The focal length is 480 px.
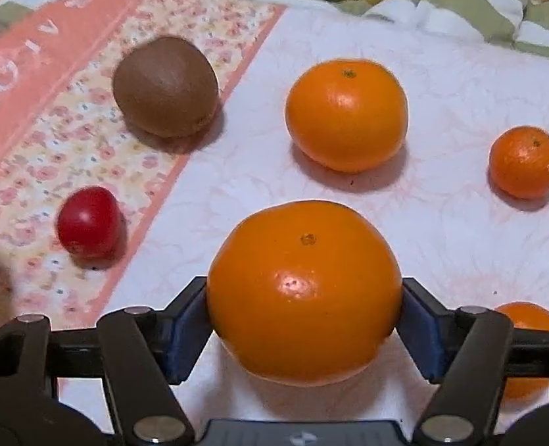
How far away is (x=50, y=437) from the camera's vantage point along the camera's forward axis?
0.055 metres

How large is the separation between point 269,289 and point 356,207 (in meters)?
0.115

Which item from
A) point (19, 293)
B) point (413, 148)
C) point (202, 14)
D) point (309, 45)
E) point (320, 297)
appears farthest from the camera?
point (202, 14)

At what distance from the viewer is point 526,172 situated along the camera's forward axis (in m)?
0.201

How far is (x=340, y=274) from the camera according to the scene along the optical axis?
0.115 meters

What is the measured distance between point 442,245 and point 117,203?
144 mm

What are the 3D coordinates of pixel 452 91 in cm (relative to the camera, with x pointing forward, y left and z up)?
(26.3, -10.2, 7.4)

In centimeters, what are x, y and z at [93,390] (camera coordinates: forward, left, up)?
(17.6, 7.1, -6.7)

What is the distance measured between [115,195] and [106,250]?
1.51 inches

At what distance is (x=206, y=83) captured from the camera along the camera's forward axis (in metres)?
0.236

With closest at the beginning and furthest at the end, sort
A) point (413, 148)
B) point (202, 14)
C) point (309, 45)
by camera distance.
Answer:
point (413, 148), point (309, 45), point (202, 14)

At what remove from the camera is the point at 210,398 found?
17.5cm

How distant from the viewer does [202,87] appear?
0.233m

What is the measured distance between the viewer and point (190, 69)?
23.4 cm

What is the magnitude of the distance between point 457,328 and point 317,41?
238 millimetres

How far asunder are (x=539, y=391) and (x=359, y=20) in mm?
254

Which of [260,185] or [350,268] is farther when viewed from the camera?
[260,185]

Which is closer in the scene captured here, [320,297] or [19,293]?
[320,297]

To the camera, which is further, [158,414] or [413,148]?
[413,148]

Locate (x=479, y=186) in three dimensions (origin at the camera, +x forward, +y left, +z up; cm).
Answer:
(22.4, -9.9, 1.6)

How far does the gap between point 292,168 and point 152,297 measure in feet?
0.296

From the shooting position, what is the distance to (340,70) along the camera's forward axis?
0.695ft

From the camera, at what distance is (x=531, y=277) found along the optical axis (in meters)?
0.194
